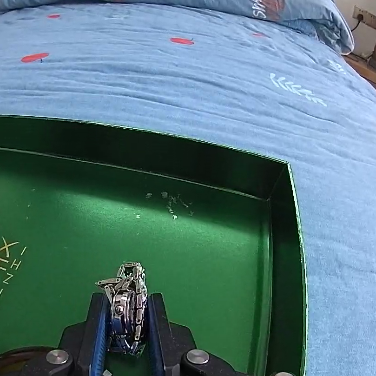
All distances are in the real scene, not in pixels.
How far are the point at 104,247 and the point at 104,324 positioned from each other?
0.215 feet

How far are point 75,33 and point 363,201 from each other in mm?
543

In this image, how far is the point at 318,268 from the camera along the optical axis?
160 mm

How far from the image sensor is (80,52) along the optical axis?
379 millimetres

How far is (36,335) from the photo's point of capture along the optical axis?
0.10m

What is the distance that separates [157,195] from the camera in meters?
0.18

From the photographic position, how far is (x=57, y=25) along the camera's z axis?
1.790ft

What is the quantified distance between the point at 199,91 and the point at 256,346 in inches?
10.47

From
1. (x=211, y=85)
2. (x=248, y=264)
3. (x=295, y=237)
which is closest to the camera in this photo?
(x=295, y=237)

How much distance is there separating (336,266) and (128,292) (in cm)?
13.5

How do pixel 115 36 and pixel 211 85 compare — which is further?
pixel 115 36

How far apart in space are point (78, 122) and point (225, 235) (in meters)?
0.12

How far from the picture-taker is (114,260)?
0.14m

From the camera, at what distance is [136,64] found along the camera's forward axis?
35.1cm

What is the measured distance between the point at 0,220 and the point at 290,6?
1098mm

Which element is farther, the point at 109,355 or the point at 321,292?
the point at 321,292

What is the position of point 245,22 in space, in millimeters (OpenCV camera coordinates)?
(198, -501, 759)

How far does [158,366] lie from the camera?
0.220ft

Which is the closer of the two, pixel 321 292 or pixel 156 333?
pixel 156 333

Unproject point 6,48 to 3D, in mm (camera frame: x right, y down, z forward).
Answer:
(-315, -277, 409)

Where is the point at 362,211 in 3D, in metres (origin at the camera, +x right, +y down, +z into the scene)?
(0.151, 0.013, 0.211)

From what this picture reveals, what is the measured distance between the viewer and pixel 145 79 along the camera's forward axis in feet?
1.04

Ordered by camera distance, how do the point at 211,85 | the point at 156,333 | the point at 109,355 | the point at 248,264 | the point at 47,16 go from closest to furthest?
the point at 156,333 < the point at 109,355 < the point at 248,264 < the point at 211,85 < the point at 47,16
